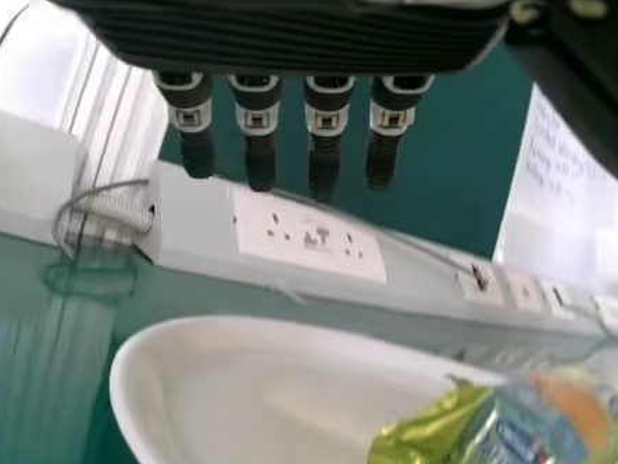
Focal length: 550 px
1. What's the range from the camera to the point at x=82, y=213? Roughly is fine.
455 mm.
2. Please give distance of the point at x=232, y=147 from the point at x=535, y=336. Roughly is fine.
422 mm.
3. Who's farther from the camera here, the point at x=457, y=256 or the point at x=232, y=147?
The point at x=457, y=256.
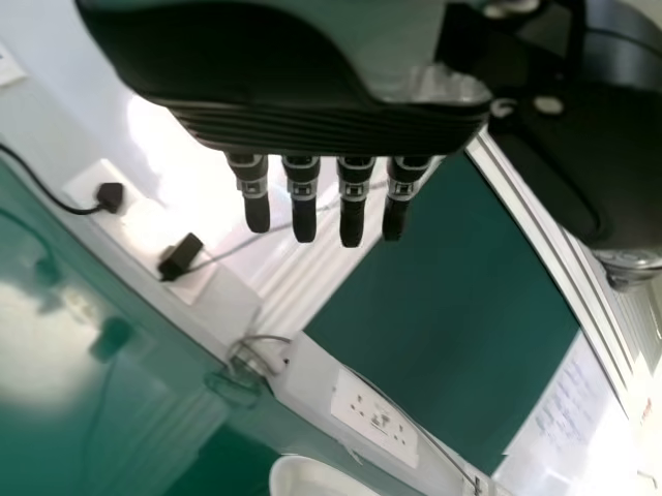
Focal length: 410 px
4. What's the range from the camera to the point at x=183, y=302? Roughly is fine.
457 mm.
5. Please give distance of the point at x=299, y=315 from the point at x=201, y=311. Roughly is fine.
165 mm.
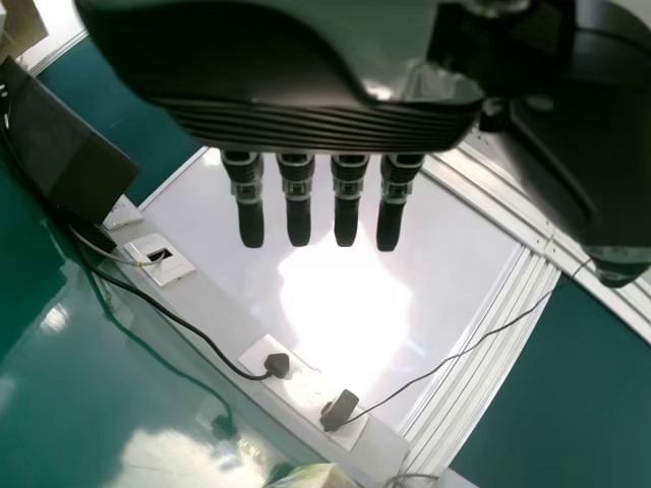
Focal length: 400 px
6. What's the range from the camera to the point at x=79, y=135? Roughly is fine.
407 mm.
7. Please give distance of the point at x=79, y=135 from the point at x=149, y=218. Roughly is fine.
297 mm.
